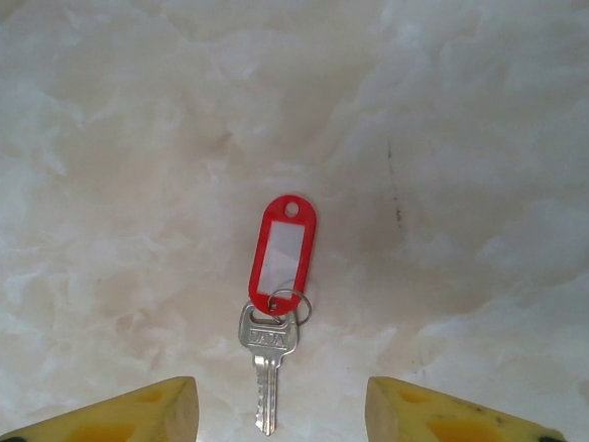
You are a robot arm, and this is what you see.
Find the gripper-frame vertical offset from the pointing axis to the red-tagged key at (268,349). Down by 36 mm.
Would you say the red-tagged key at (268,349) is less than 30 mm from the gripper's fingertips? No.
